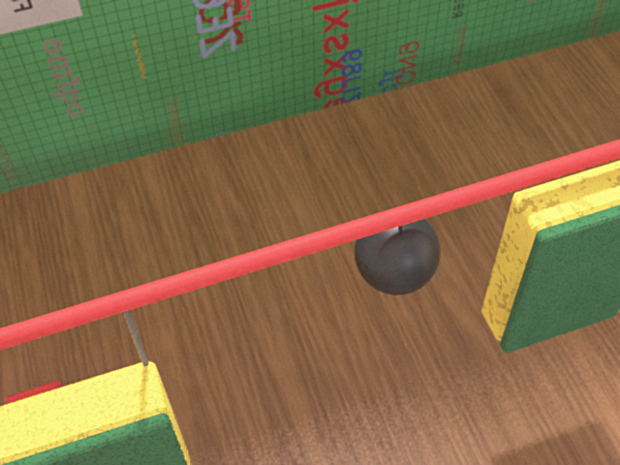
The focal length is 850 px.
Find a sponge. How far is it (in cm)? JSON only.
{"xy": [557, 260], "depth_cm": 34.9}
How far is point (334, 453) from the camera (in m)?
0.467
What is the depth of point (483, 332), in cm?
50.9
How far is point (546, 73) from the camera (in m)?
0.638
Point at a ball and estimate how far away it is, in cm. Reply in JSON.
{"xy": [399, 258], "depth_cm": 33.1}
